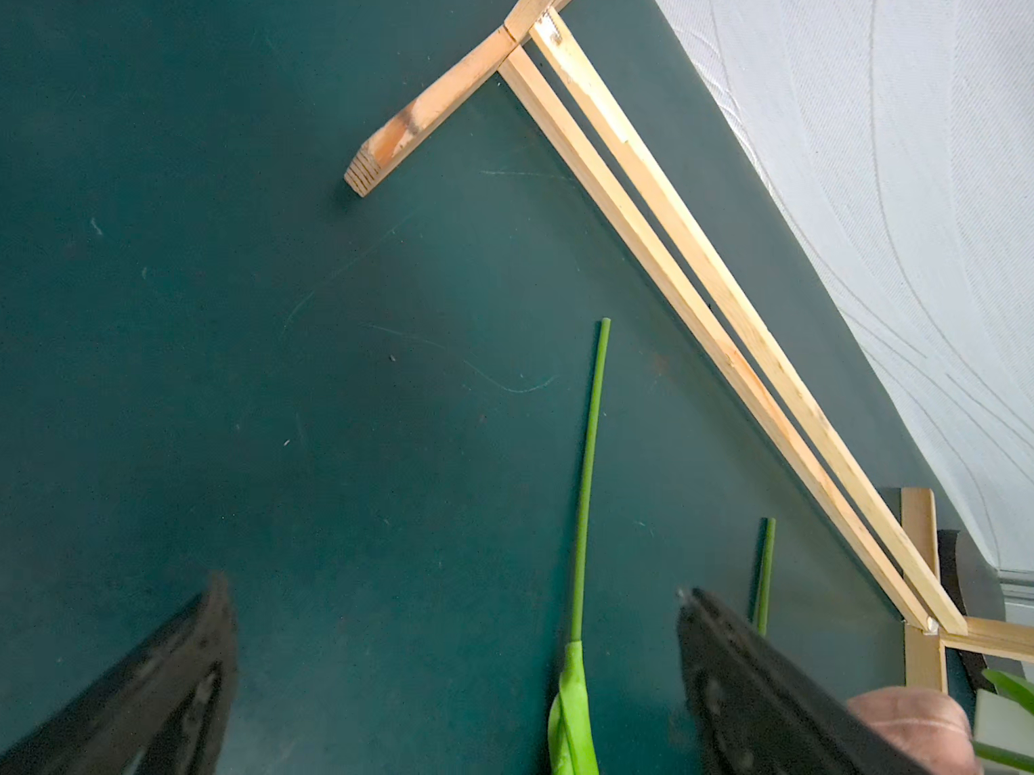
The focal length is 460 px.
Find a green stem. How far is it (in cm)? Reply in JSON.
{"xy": [595, 401], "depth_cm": 25.2}
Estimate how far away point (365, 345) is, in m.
0.186
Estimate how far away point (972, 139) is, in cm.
38.7
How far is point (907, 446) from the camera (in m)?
0.537
